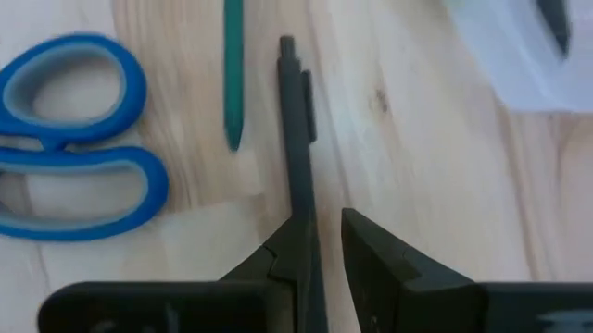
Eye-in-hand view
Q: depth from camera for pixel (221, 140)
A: 0.123 metres
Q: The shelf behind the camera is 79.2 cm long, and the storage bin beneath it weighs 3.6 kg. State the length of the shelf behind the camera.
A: 79.2 cm
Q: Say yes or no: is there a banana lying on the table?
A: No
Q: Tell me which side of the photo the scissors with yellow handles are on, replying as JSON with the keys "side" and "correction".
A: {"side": "left", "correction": "The scissors' handles are blue, not yellow."}
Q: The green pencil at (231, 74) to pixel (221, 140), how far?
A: 0.027 metres
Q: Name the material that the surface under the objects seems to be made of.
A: Light wood
